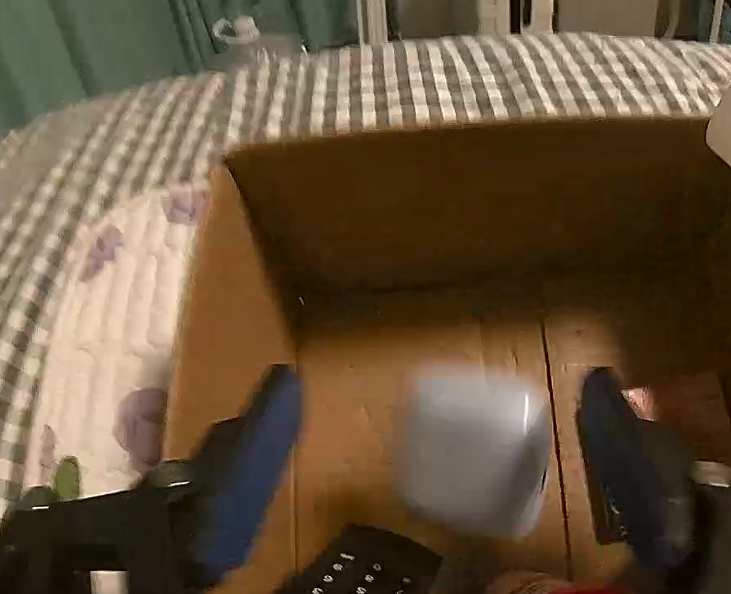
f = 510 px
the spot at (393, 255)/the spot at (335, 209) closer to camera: The spot at (335, 209)
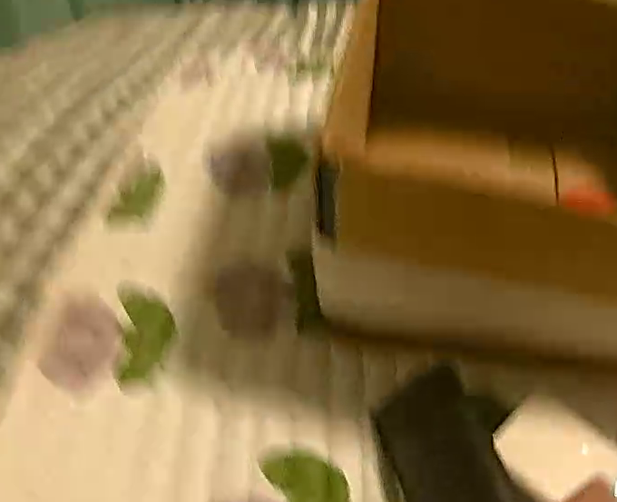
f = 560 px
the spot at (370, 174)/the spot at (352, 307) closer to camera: The spot at (370, 174)
